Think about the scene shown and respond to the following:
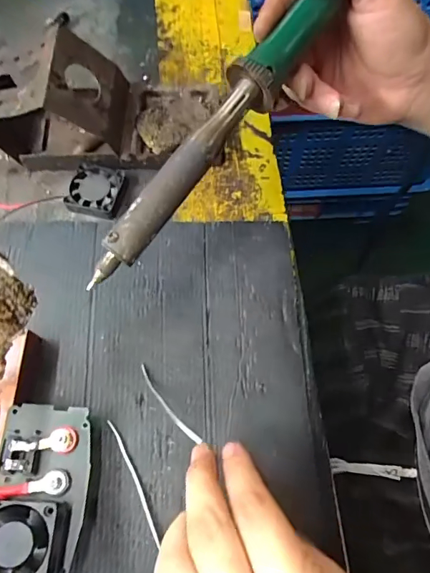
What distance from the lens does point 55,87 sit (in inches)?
11.84

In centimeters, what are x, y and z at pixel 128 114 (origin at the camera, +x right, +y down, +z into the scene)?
(-6.8, -13.5, 34.7)

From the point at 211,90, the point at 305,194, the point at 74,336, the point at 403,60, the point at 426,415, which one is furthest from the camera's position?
the point at 305,194

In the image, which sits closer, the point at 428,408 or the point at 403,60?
the point at 403,60

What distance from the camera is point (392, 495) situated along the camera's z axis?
0.327 metres

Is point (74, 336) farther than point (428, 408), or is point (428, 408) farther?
point (428, 408)

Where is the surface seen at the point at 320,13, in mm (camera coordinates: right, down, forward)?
(60, -155, 252)

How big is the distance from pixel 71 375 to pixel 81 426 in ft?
0.145

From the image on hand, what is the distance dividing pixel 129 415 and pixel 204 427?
1.96 inches

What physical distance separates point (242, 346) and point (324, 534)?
0.412ft

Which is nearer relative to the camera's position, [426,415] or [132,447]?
[132,447]

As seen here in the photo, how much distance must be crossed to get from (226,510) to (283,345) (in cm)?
13.0

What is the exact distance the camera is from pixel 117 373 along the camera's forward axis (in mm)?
296

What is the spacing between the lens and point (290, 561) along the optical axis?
171mm

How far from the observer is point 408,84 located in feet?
0.912

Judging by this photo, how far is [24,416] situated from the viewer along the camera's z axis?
264mm

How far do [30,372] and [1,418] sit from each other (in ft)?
0.128

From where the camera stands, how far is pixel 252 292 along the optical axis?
0.315 metres

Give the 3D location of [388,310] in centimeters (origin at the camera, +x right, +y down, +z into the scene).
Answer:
(15.8, 2.2, 39.1)

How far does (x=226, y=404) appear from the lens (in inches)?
11.28

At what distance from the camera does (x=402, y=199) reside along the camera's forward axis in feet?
2.939

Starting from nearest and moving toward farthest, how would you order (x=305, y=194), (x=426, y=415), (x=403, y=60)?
(x=403, y=60) < (x=426, y=415) < (x=305, y=194)

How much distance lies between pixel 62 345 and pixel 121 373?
4.8 cm
